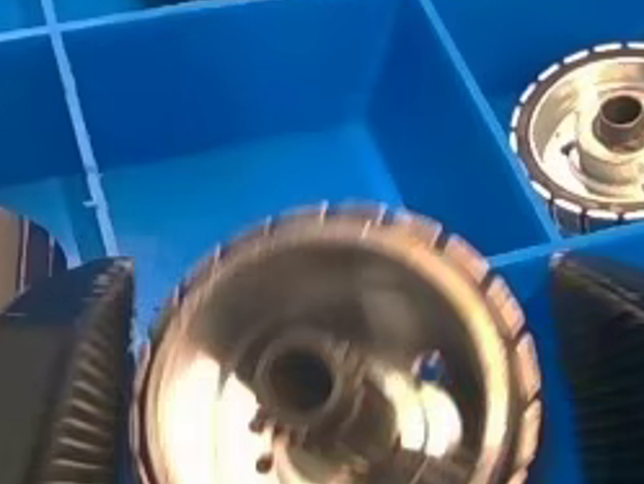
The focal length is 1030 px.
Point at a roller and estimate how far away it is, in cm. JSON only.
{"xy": [340, 415], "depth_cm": 9.6}
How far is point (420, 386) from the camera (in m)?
0.10
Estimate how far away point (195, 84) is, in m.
0.16
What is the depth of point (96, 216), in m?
0.14
